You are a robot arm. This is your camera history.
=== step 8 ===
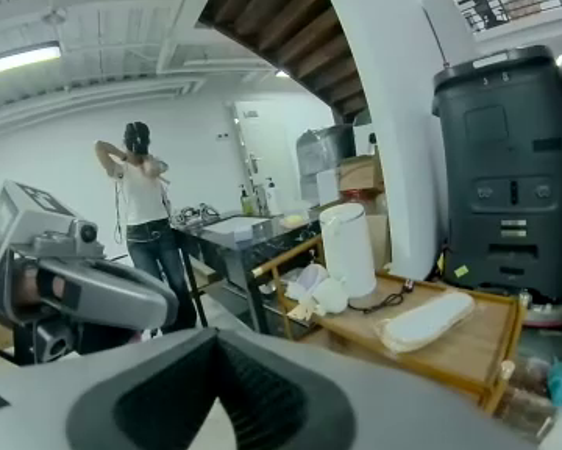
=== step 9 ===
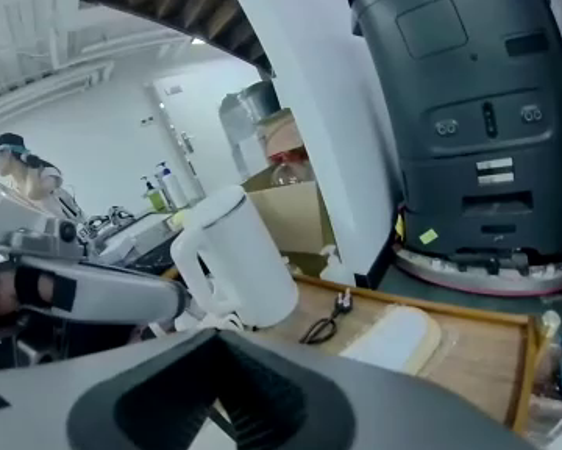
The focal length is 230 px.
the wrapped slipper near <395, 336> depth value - 32 cm
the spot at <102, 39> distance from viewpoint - 168 cm
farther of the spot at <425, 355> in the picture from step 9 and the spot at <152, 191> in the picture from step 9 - the spot at <152, 191> in the picture from step 9
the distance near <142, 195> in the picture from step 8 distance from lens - 133 cm
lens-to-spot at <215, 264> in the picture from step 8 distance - 98 cm
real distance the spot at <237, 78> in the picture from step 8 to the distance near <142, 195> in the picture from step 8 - 305 cm
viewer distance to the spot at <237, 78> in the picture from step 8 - 343 cm
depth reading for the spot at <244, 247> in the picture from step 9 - 40 cm
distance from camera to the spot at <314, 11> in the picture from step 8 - 169 cm
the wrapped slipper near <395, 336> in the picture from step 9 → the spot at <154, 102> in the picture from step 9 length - 358 cm
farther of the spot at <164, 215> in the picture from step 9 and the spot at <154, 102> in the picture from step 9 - the spot at <154, 102> in the picture from step 9
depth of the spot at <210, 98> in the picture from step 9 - 325 cm
